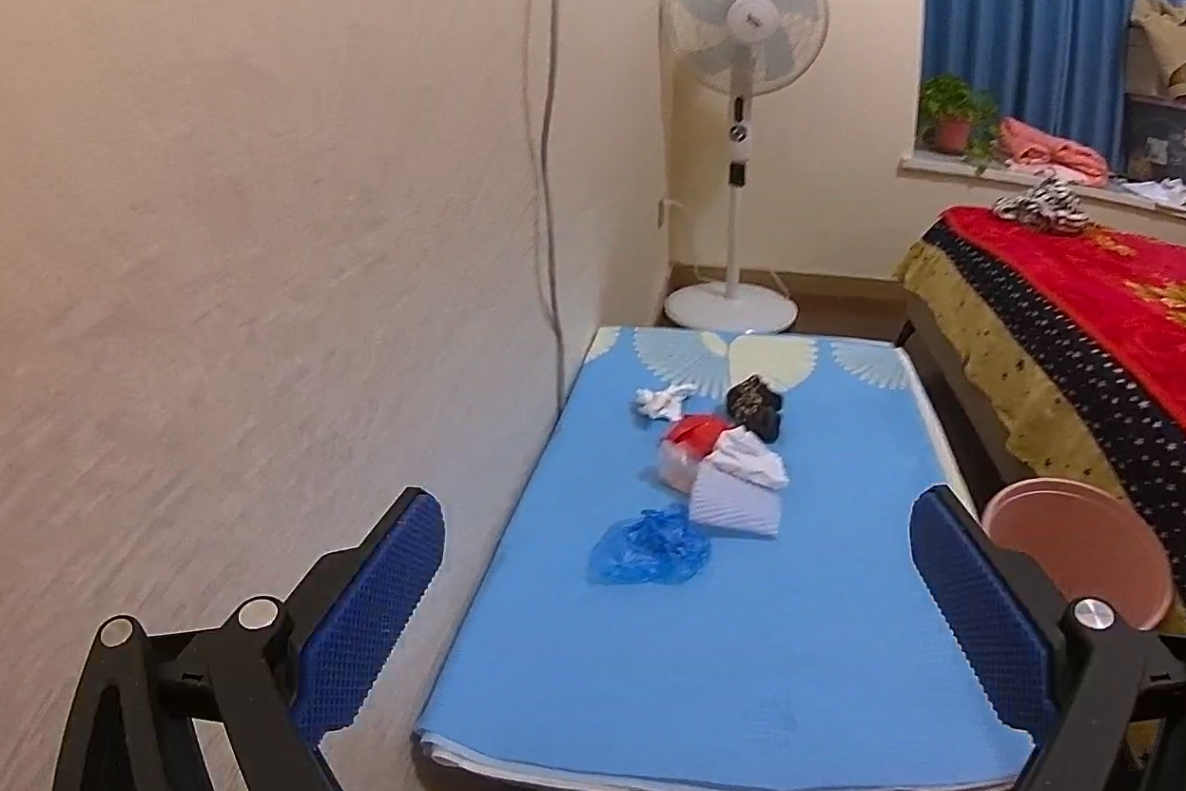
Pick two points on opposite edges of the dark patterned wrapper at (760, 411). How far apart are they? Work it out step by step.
Real span ~ 7.5 cm
Endpoints: (731, 387), (779, 428)
Apparent span = sqrt((779 - 731)**2 + (428 - 387)**2) = 63 px
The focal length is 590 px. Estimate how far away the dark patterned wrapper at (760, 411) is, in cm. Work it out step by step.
Depth = focal length * real span / apparent span = 590 * 7.5 / 63 = 70.2 cm
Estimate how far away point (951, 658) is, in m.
0.375
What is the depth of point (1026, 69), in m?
2.087
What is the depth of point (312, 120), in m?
0.226
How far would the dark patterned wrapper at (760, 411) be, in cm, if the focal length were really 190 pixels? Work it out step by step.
Depth = focal length * real span / apparent span = 190 * 7.5 / 63 = 22.6 cm
